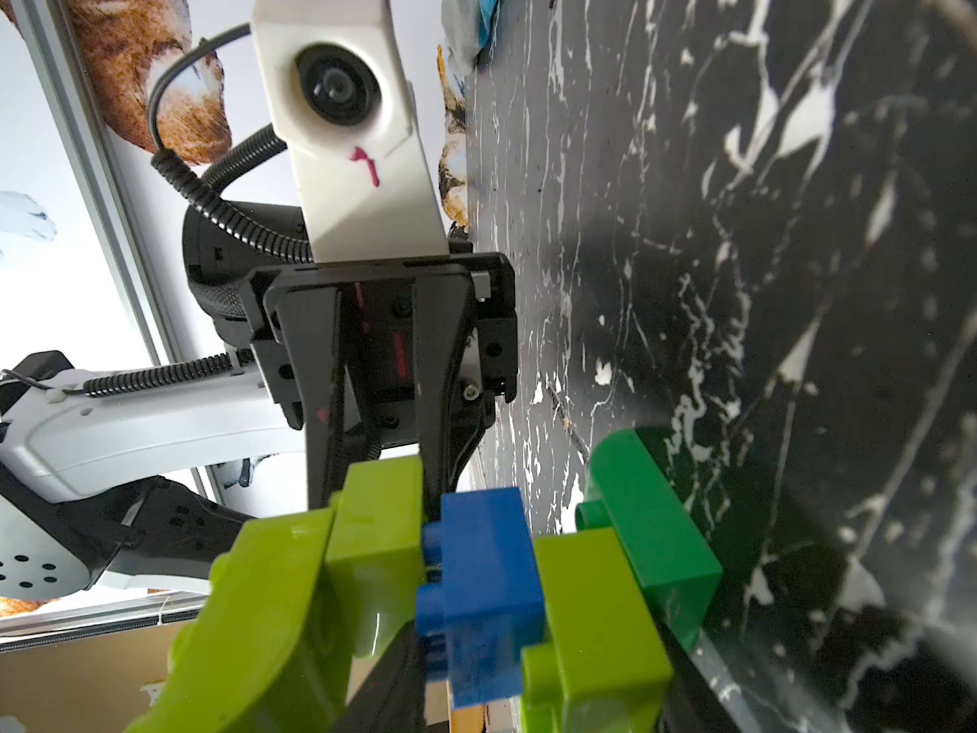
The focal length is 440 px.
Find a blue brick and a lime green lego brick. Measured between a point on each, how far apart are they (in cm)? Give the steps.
Blue brick: at (481, 610), depth ≈ 7.0 cm
Lime green lego brick: at (597, 675), depth ≈ 6.4 cm
Gap in the image plane ≈ 1.9 cm
Depth gap = 7.0 − 6.4 = 0.6 cm
Distance = √(gap in the image plane² + depth gap²) = √(1.9² + 0.6²) = 2.0 cm
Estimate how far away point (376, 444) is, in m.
0.16
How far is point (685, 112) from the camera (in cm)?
8.0
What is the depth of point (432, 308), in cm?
13.8
